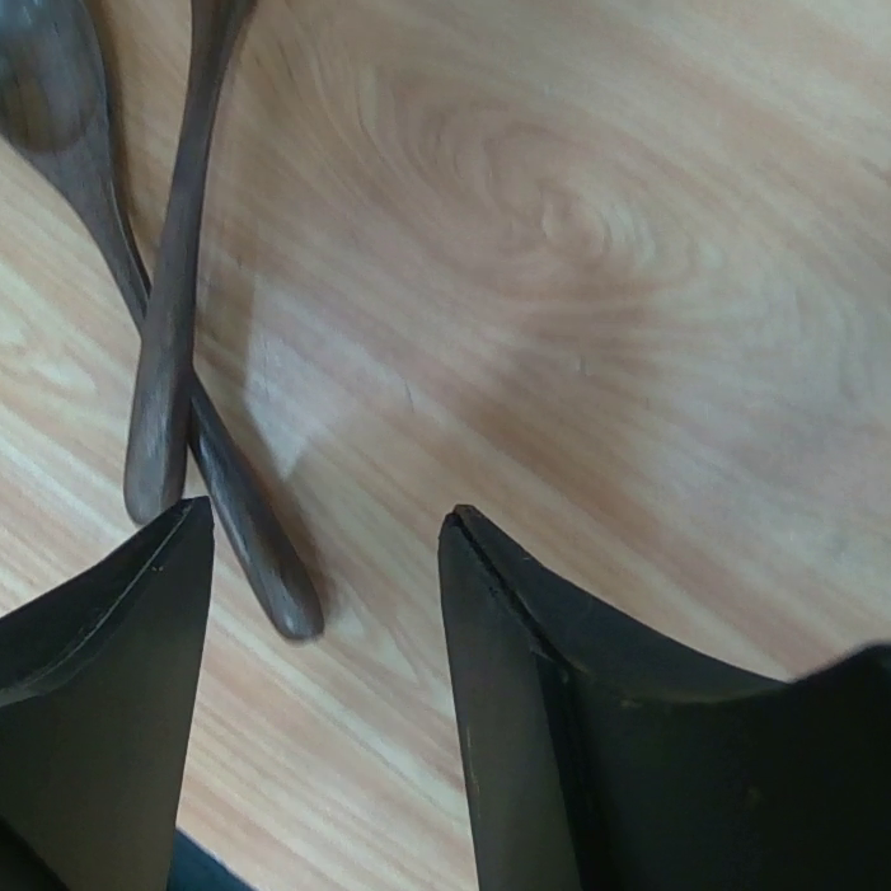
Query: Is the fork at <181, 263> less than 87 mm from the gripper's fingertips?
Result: Yes.
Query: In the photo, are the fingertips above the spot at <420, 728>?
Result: Yes.
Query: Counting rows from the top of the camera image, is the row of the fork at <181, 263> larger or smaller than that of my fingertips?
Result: The row number is smaller for the fork at <181, 263>.
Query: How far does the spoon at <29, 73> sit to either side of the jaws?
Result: Around 5.6 cm to the left.
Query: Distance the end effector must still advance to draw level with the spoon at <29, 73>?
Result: About 7.1 cm, forward only.
